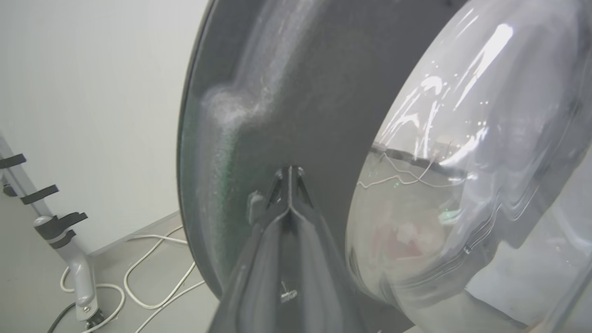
The depth of the spot at pixel x=106, y=179 is 72 cm.
